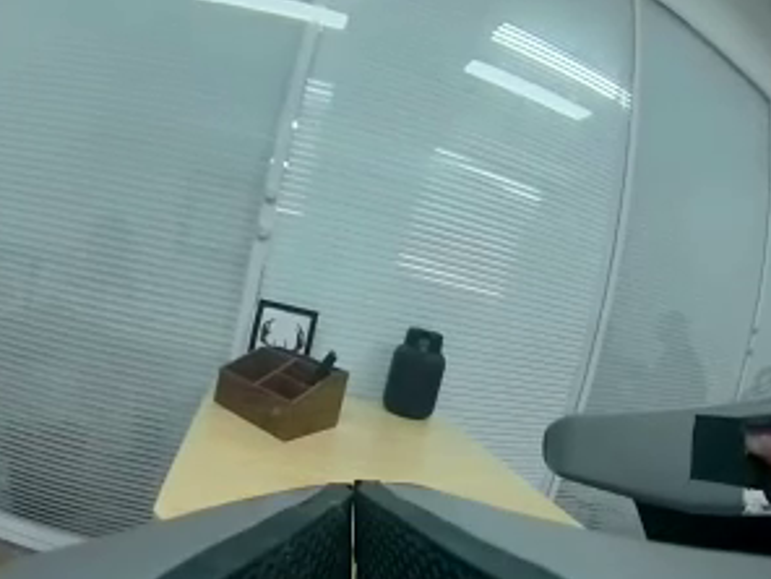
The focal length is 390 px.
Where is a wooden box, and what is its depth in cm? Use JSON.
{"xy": [280, 389], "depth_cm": 70.9}
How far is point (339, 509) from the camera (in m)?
0.098
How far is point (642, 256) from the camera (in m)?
1.235
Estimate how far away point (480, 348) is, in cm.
112.4
